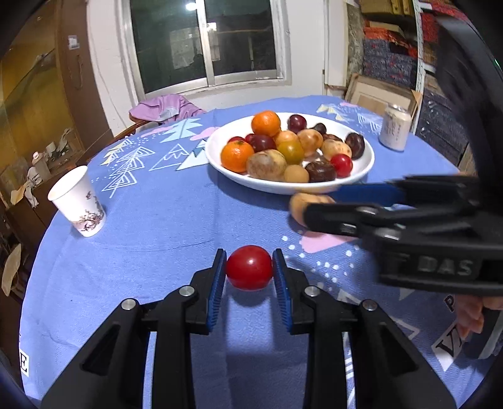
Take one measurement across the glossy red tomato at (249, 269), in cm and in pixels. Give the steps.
True size ≈ 2.8 cm
Edge pixels: (249, 245), (249, 290)
Size in pixels = 290 - 245 = 45 px
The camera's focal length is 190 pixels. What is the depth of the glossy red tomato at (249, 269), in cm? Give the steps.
Distance from the camera = focal length · true size / size in pixels = 190 · 2.8 / 45 = 11.8 cm
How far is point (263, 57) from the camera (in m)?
1.151
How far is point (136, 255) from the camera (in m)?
0.184
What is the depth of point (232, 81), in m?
1.221
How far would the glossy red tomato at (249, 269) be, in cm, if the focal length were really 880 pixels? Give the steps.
Distance from the camera = focal length · true size / size in pixels = 880 · 2.8 / 45 = 54.8 cm
